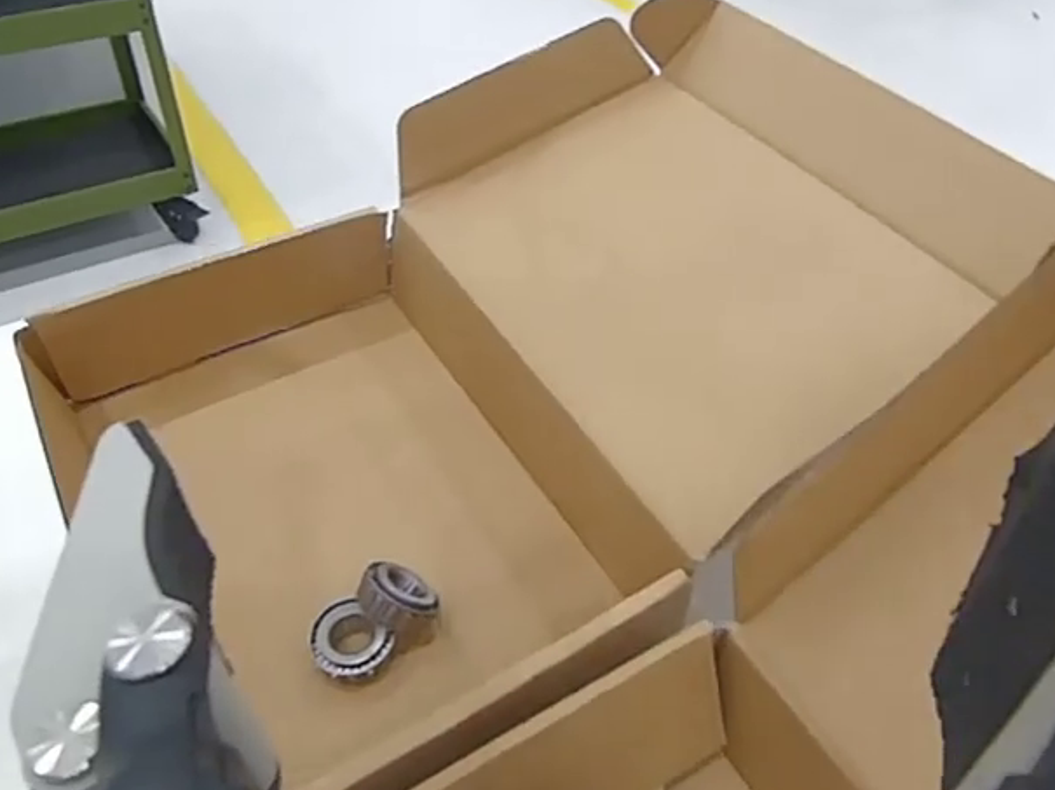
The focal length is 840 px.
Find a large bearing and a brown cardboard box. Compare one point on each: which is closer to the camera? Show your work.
Large bearing: pixel (398, 602), depth ≈ 37.0 cm
Brown cardboard box: pixel (670, 257), depth ≈ 46.4 cm
Compare the depths: 37.0 < 46.4
Answer: large bearing
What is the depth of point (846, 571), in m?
0.315
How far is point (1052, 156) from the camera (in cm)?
216.5
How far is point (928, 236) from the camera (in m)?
0.441
